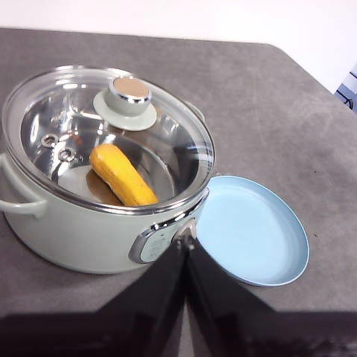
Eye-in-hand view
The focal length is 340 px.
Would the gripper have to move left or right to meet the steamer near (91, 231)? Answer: left
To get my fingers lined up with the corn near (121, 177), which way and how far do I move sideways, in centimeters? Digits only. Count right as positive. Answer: -7.6
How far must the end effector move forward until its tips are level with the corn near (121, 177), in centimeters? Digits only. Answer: 26.4
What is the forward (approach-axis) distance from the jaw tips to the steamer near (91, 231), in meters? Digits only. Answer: 0.172
